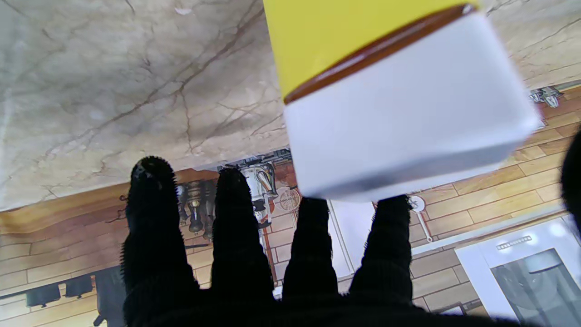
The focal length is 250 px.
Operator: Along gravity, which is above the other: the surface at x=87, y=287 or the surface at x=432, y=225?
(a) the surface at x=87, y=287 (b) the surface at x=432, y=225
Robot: (b) the surface at x=432, y=225
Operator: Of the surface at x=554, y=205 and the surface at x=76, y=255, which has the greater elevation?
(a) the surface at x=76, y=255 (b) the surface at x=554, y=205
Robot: (b) the surface at x=554, y=205
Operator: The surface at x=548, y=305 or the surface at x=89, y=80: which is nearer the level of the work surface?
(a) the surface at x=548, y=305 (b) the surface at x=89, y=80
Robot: (b) the surface at x=89, y=80
